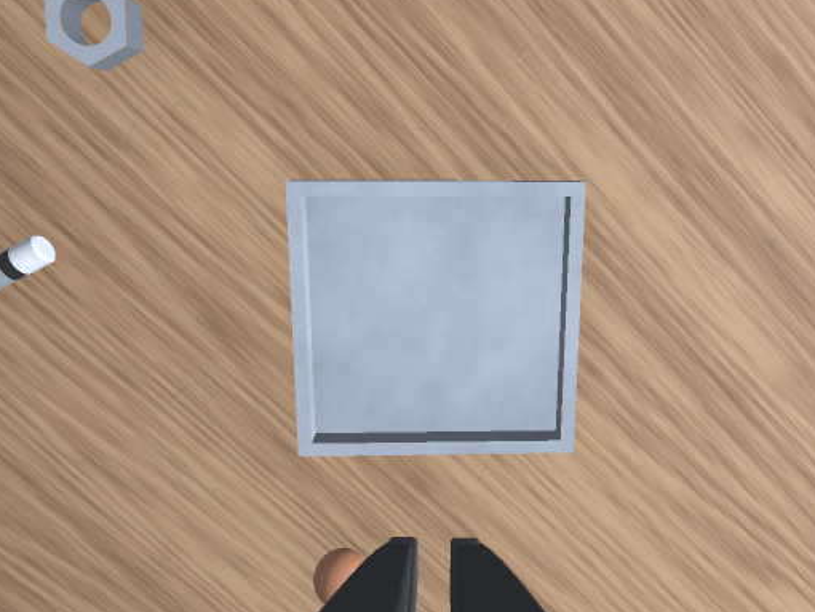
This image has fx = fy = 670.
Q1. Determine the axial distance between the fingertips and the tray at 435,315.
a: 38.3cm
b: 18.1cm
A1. b

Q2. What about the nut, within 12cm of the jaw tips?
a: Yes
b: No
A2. b

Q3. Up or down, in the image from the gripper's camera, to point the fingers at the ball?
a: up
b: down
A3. b

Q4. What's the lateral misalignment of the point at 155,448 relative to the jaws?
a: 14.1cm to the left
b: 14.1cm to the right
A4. a

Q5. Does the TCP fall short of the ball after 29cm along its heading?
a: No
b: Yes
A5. a

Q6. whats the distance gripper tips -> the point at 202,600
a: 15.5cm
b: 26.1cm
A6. b

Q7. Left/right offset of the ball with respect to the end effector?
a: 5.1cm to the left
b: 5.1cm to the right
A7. a

